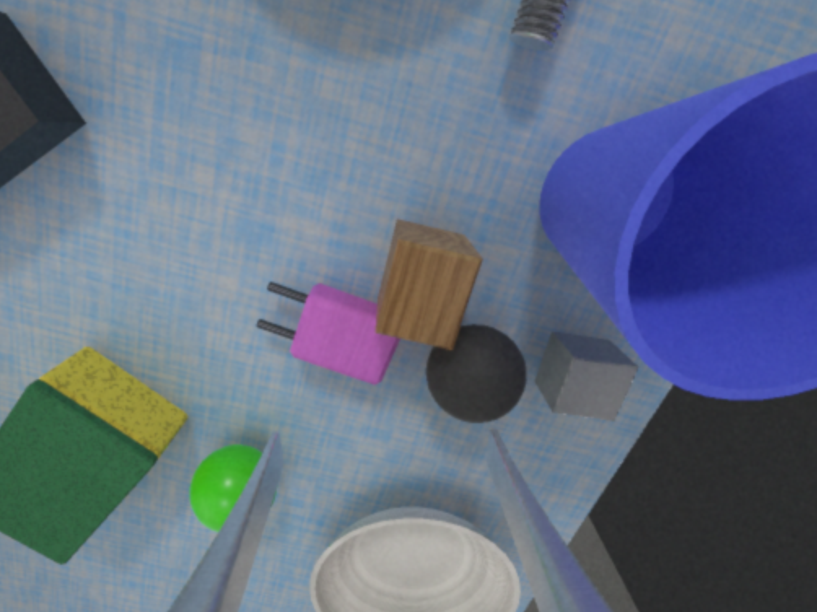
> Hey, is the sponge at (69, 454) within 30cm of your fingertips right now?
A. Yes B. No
A. Yes
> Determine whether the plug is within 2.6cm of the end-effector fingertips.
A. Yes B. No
B. No
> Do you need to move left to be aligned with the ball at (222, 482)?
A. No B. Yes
B. Yes
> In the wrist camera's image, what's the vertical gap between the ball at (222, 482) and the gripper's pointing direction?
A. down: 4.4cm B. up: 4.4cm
A. down: 4.4cm
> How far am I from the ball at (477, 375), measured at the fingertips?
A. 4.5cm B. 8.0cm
A. 4.5cm
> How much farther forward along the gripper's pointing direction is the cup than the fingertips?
1.8cm
